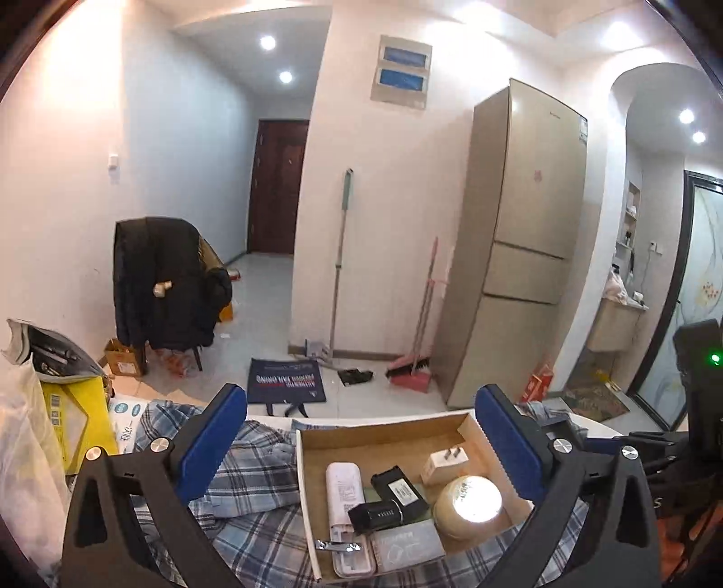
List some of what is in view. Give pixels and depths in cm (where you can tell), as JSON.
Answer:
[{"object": "yellow bag", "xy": [68, 407]}, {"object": "cardboard box", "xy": [389, 435], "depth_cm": 33.1}, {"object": "round cream tin", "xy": [467, 499], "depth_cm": 21.8}, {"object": "nail clipper", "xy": [338, 545]}, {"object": "fridge", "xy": [529, 249], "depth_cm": 111.2}, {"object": "black jacket", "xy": [163, 280], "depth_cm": 104.9}]

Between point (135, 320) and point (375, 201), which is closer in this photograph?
point (135, 320)

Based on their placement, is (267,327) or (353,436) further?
(267,327)

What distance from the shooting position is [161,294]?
1034 millimetres

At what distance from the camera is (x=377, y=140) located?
4.438 ft

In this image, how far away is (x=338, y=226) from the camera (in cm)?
152.1

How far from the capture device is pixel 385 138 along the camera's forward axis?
1.35 metres

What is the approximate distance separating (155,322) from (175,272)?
0.880 feet

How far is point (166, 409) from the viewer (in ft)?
0.91

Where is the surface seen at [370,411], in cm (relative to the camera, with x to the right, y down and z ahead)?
(4.8, 56.0, 139.1)

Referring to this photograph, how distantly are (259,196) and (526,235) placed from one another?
379.6 cm

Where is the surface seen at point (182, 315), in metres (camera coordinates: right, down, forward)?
(-0.836, 0.045, 1.105)

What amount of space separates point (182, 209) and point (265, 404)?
6.425ft

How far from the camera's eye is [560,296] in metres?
1.21

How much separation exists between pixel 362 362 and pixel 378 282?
1.784 ft

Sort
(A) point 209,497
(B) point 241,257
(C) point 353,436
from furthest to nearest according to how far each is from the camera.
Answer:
(B) point 241,257 > (C) point 353,436 > (A) point 209,497

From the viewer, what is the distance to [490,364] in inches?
52.83

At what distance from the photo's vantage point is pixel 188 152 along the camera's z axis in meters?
1.89
